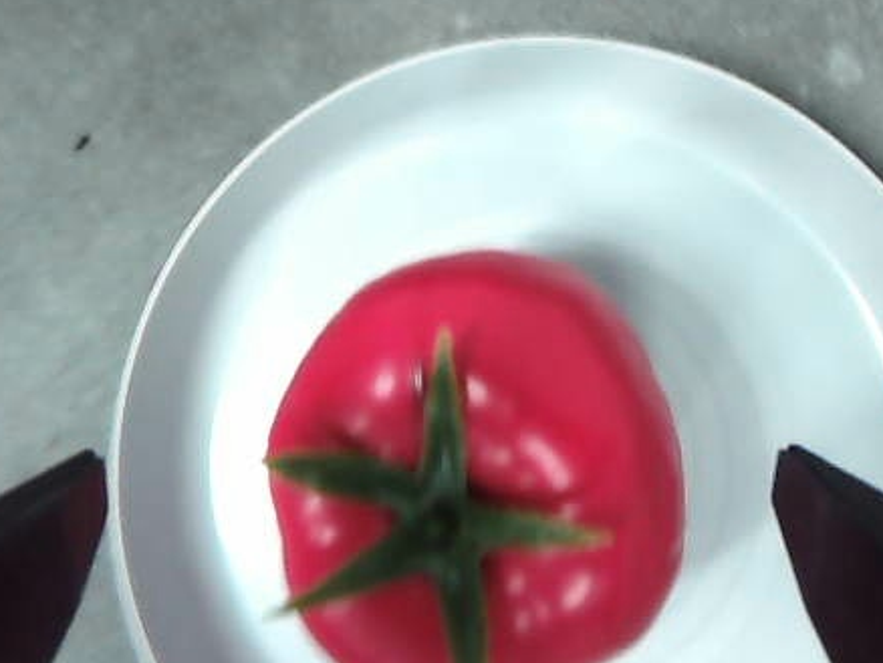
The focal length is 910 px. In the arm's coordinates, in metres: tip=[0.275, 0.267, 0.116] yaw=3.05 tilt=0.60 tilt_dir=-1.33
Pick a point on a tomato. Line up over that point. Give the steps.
Tomato: at (478, 484)
Spot straight below the gripper: (468, 473)
Error right in the picture ~ 0.001 m
Error up in the picture ~ -0.002 m
Picture right, in the arm's axes = (cos(yaw), sin(yaw)) = (cos(3.05), sin(3.05)) = (-0.996, 0.091)
Picture up, in the arm's axes = (-sin(yaw), cos(yaw)) = (-0.091, -0.996)
Move = error right * picture right + error up * picture up = 0.001 * (-0.996, 0.091) + (-0.002) * (-0.091, -0.996) = (-0.001, 0.002) m
Goal = tip + move = (0.275, 0.267) + (-0.001, 0.002) = (0.274, 0.269) m
Distance to move = sqrt((-0.001)**2 + 0.002**2) = 0.002 m
Lined up before the move (within 0.02 m)? 0.002 < 0.02, so yes
